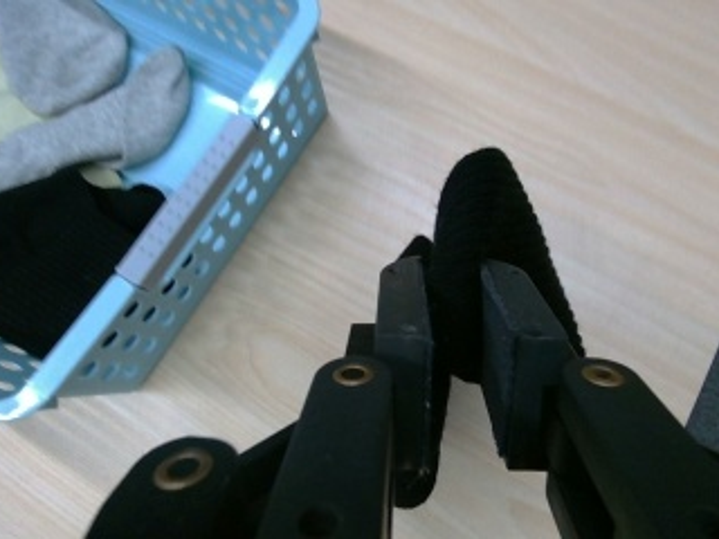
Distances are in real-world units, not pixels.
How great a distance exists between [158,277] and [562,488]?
0.565ft

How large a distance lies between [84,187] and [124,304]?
105mm

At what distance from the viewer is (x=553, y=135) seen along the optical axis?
0.893 ft

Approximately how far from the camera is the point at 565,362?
2.83 inches

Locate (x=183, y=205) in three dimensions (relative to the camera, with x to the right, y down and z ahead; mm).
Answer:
(-68, -25, 197)

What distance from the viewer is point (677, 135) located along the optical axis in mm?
262

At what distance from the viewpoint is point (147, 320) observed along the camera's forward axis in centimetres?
23.6

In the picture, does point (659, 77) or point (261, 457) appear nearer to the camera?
point (261, 457)

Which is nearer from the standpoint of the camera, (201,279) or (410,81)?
(201,279)

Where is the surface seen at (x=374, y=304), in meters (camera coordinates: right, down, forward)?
(0.008, 0.019, 0.261)

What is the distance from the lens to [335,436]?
0.059 meters

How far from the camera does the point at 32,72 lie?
314mm

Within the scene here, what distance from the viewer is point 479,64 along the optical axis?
11.41 inches

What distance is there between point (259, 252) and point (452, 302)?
0.627 feet

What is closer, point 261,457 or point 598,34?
point 261,457

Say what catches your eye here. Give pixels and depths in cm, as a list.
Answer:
- black ribbed sock [504,212]: 13.1 cm
- basket [201,192]: 19.8 cm

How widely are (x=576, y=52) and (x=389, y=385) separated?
290mm

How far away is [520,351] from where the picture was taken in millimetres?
73
